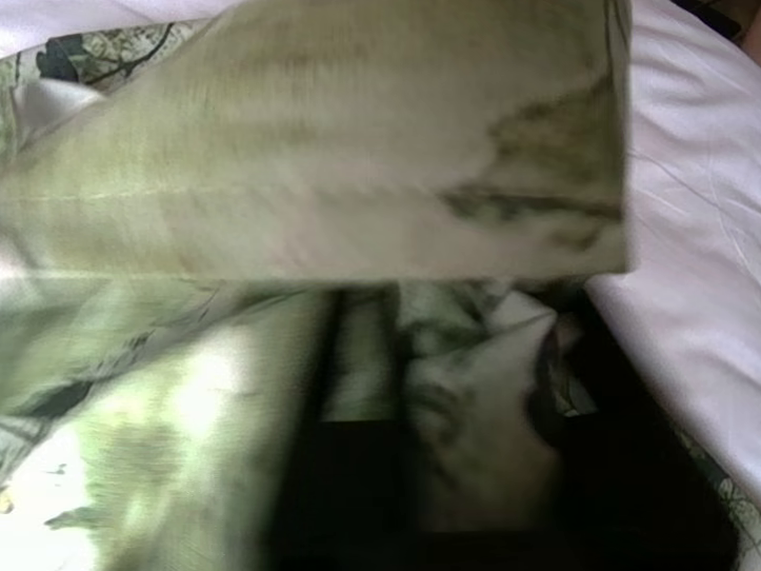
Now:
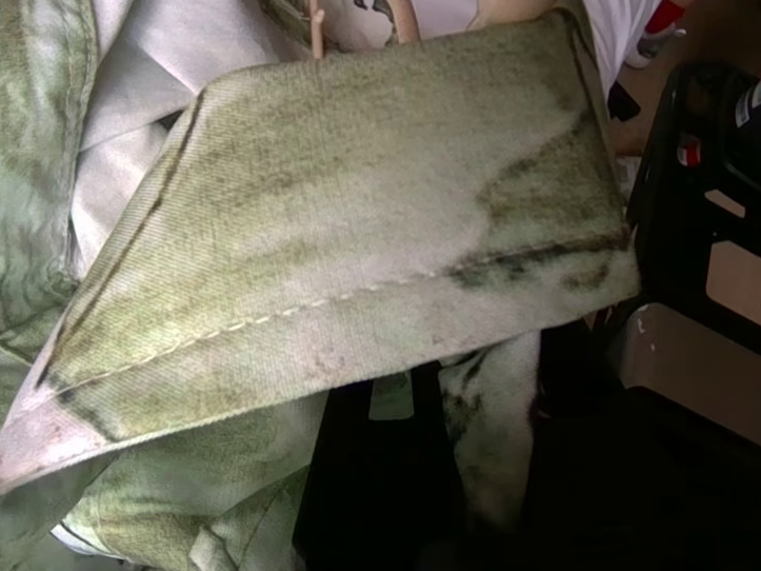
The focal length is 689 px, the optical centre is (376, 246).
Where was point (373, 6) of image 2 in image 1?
hidden
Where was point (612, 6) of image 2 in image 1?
out of view
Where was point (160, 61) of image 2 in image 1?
out of view
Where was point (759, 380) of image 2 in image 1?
out of view
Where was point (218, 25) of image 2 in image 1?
out of view
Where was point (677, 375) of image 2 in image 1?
out of view
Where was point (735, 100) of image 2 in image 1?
out of view
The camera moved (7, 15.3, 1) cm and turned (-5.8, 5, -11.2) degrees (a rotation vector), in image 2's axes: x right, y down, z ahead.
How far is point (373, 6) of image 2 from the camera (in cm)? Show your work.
Same point in image 1: hidden, so can't triangulate
Estimated depth ≈ 25.5 cm
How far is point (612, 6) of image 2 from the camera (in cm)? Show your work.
Same point in image 1: out of view, so can't triangulate
Estimated depth ≈ 42.9 cm
